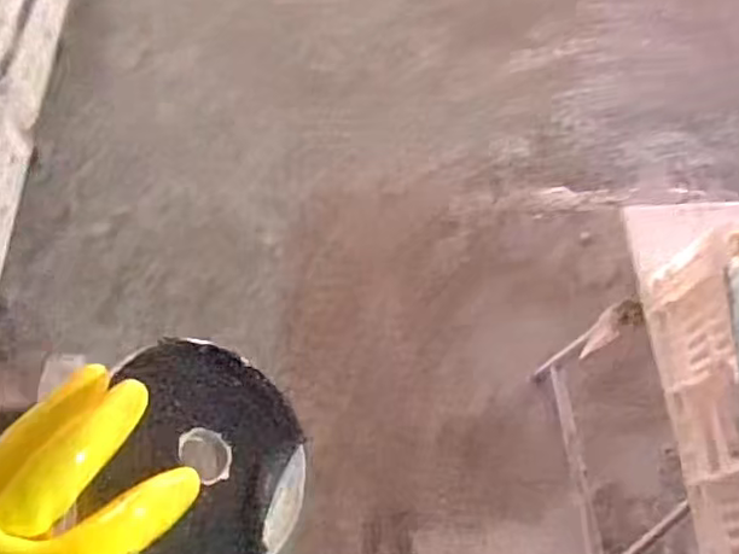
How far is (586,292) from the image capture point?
131.8cm

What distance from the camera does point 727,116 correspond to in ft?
4.800

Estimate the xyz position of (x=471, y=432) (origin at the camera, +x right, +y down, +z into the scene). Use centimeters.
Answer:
(16.3, 25.1, 122.0)

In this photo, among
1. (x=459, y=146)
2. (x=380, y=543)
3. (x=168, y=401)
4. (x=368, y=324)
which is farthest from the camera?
(x=459, y=146)

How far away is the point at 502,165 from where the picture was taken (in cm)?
140.7

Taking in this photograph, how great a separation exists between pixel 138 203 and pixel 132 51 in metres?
0.288

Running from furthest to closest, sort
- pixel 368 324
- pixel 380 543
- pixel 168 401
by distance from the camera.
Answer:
pixel 368 324
pixel 380 543
pixel 168 401

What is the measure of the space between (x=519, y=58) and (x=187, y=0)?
628 millimetres

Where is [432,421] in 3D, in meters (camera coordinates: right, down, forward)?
(0.102, 0.236, 1.229)

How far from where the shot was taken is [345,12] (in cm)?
141.4

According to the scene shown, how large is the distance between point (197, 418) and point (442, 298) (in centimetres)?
97.3

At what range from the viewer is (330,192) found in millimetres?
1353

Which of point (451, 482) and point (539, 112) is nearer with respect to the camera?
point (451, 482)

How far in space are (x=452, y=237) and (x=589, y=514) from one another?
51.4 centimetres

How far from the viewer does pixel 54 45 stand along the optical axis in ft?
4.073

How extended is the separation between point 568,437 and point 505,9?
0.805 m

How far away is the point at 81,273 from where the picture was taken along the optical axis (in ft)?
4.022

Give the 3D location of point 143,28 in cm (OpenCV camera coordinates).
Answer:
(-41.5, -45.5, 136.1)

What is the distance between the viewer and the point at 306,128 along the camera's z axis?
1367mm

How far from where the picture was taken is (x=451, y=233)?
4.488 ft

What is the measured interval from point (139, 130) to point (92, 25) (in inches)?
8.62

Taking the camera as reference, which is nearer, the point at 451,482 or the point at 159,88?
the point at 451,482

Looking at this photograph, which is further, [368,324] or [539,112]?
[539,112]
